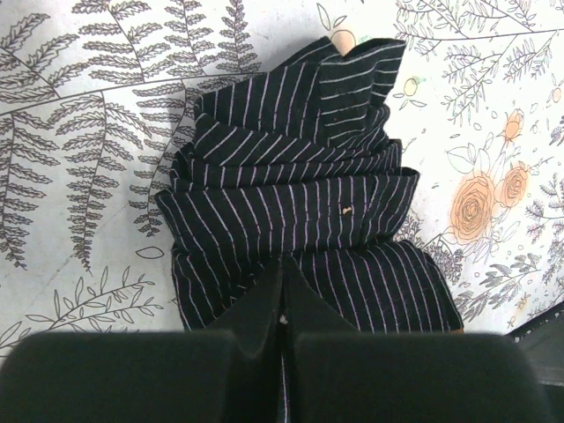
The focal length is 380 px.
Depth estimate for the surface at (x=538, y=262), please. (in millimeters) About 274mm
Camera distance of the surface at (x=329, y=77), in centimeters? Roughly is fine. About 13cm
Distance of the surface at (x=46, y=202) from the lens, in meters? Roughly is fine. About 0.11m
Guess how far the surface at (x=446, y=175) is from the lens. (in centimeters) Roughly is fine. About 20cm
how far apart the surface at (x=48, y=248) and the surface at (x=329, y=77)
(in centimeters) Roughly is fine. About 11cm
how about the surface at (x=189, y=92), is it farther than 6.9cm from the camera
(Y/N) Y
